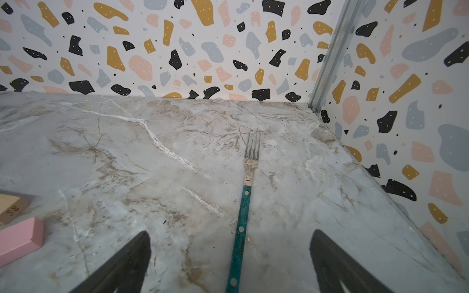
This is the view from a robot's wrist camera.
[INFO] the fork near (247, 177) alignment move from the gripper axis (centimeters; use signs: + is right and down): (2.8, 6.6)
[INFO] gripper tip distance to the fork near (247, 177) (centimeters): 15.6
